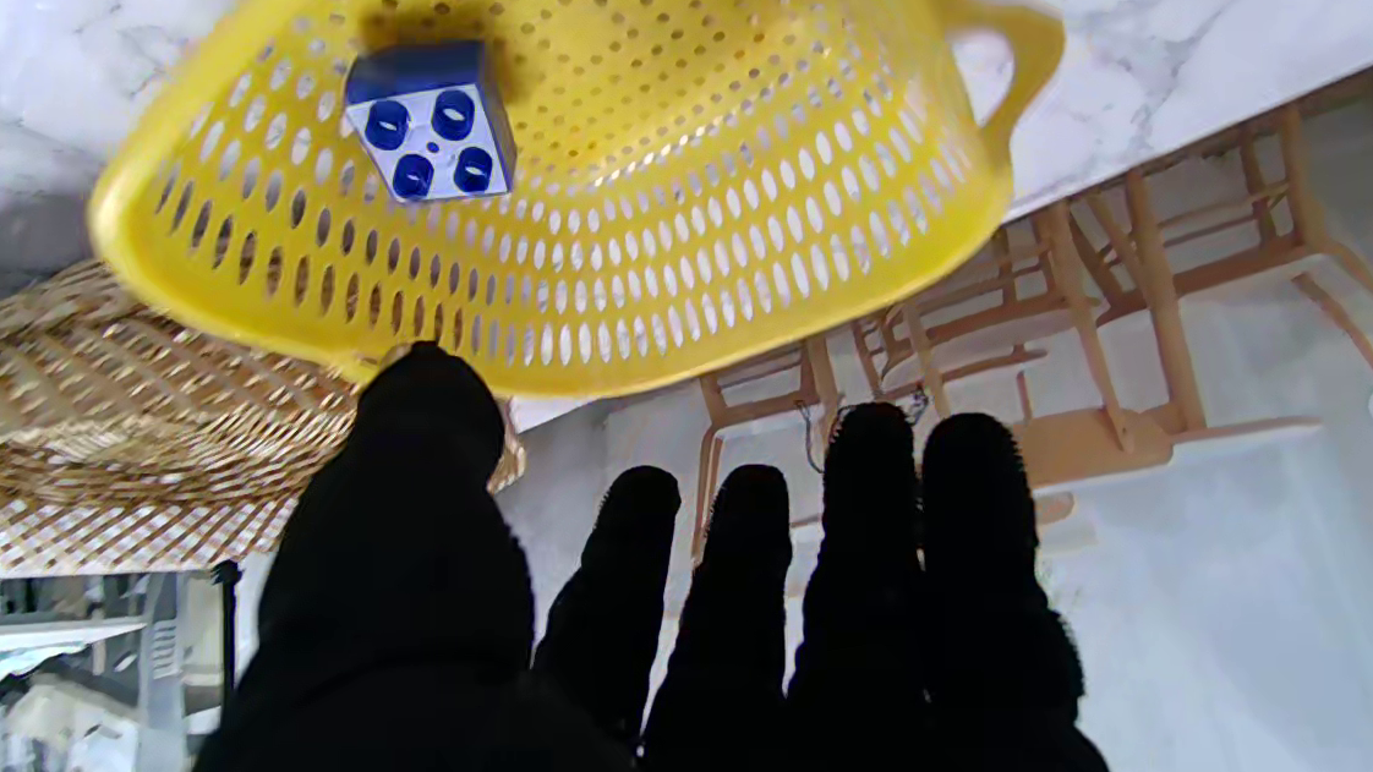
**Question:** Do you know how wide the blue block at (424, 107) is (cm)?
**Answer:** That'd be about 3.5 centimetres.

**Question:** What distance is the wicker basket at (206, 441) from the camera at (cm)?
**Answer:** The depth is 37.2 centimetres.

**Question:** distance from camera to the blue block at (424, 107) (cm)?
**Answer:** Somewhere near 15.5 centimetres.

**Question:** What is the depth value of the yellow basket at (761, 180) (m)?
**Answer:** 0.210 metres.

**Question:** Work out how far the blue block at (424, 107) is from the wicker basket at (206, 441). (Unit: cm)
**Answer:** About 31.6 centimetres, straight-line.

